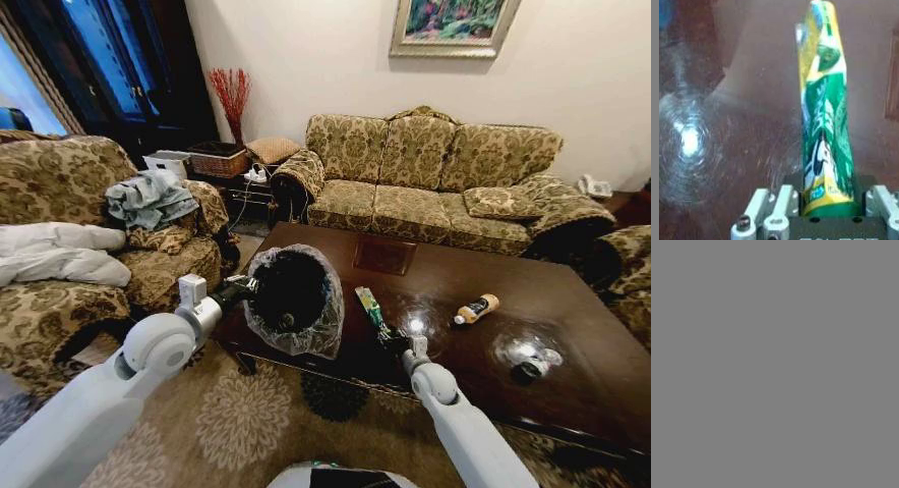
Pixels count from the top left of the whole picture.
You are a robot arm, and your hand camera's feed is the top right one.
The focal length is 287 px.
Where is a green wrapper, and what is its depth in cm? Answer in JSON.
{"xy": [821, 130], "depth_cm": 21.0}
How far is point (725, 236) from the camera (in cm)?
21.7
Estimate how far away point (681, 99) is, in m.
0.327
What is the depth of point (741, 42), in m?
0.408
